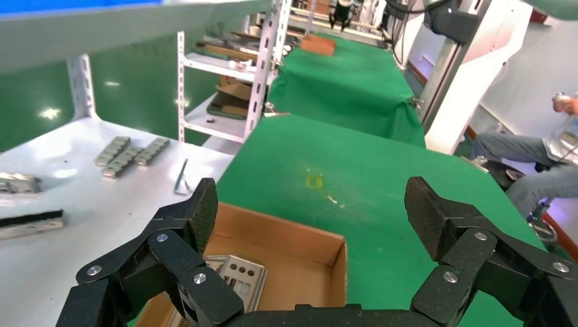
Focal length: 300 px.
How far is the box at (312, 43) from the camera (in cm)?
159.7
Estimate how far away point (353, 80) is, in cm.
127.7
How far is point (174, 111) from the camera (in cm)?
214.3
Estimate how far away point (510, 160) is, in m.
1.905
